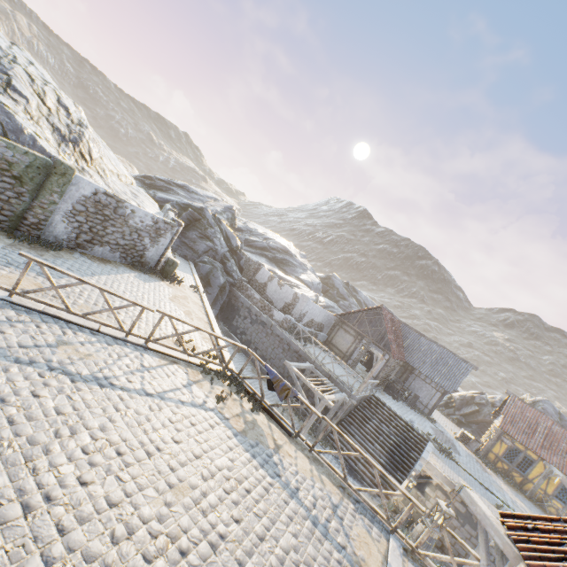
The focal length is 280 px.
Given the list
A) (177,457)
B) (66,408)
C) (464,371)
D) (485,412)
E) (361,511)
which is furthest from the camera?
(485,412)

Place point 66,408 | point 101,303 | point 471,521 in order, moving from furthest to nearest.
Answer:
point 471,521 → point 101,303 → point 66,408

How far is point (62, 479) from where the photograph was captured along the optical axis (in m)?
4.35

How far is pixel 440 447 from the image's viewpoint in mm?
18594

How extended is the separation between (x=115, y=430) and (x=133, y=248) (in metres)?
10.8

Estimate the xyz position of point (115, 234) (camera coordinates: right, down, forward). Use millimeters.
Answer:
(-7883, -2309, 13312)

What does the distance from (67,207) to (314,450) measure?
42.1 ft

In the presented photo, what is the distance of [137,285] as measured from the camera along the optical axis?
42.4 ft

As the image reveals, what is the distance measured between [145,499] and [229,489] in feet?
5.91

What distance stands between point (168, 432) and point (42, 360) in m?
3.15

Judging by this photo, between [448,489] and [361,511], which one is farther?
[448,489]

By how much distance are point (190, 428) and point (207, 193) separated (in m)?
32.5

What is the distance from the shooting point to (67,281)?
9.66 m

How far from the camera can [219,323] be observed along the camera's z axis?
24422mm

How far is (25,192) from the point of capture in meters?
10.0

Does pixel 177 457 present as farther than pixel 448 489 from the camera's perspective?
No

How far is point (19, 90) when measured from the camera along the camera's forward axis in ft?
46.0

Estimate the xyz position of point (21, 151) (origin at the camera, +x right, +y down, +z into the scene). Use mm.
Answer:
(-8657, -4351, 9375)

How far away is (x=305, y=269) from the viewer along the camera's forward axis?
131 feet

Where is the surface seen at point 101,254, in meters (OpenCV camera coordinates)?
(-8.54, -1.35, 13.30)

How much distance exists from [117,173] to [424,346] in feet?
103

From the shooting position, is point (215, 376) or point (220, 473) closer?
point (220, 473)

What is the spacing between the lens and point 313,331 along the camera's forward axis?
24422 mm
